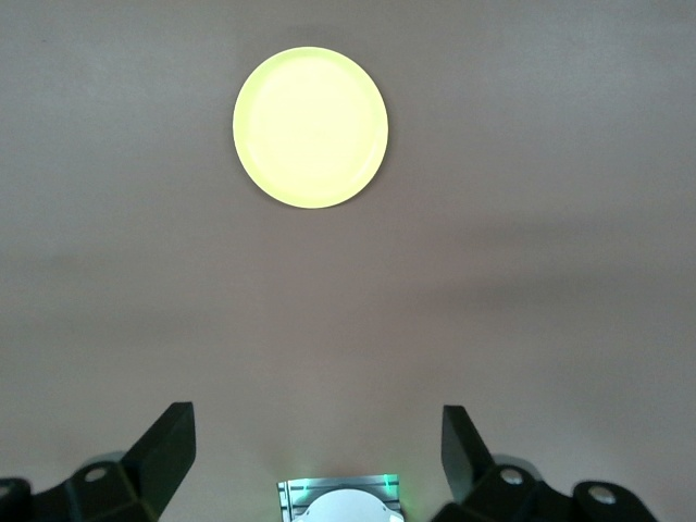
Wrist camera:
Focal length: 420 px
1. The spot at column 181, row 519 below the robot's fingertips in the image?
Yes.
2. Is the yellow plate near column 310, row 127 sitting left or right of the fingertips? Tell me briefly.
Left, I think.
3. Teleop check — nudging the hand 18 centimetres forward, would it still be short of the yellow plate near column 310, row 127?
Yes
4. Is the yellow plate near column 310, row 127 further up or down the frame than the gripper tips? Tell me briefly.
The yellow plate near column 310, row 127 is further up in the frame.
